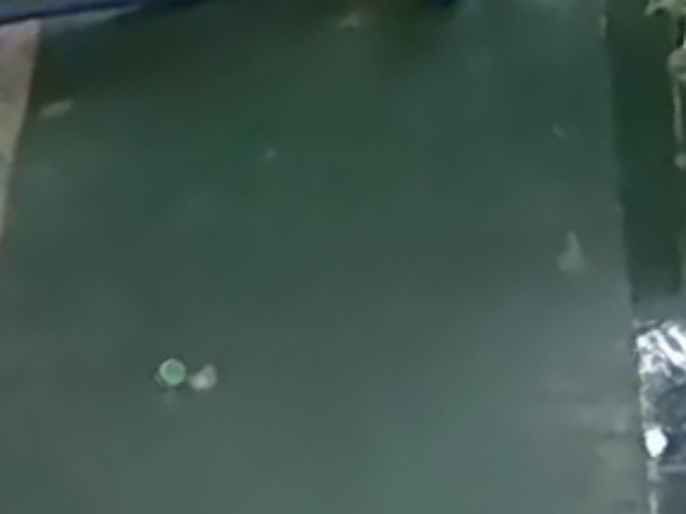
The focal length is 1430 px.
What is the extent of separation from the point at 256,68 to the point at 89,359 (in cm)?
13.9

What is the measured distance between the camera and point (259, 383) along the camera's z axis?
0.55 m

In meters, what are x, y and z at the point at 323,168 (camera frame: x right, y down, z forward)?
(-0.007, -0.036, 0.582)

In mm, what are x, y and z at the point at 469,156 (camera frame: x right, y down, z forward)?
(53, -41, 587)

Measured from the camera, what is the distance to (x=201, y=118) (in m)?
0.60

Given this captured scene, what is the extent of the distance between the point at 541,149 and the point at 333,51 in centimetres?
9.7

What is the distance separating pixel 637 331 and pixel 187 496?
7.11 inches

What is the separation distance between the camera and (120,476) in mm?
542

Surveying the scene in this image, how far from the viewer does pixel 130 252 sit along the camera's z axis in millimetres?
581

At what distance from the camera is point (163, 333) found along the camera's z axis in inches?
22.23

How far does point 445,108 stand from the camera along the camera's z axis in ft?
1.95

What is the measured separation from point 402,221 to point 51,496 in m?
0.17

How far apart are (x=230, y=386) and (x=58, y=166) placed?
0.406ft

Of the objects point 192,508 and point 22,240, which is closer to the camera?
point 192,508

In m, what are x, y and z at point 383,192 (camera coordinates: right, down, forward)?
(0.017, -0.026, 0.579)

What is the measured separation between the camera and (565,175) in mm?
584

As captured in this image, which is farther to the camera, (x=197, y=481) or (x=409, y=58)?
(x=409, y=58)

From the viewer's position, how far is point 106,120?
1.992 ft

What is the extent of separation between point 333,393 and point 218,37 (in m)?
0.17

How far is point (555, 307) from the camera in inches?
21.97
